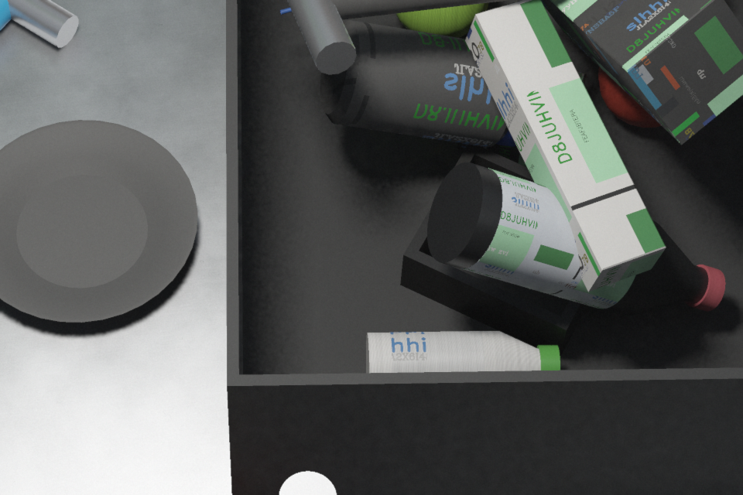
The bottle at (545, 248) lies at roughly 1.41 meters from the camera.
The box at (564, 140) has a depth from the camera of 1.42 meters.
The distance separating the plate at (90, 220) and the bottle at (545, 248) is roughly 0.34 meters.
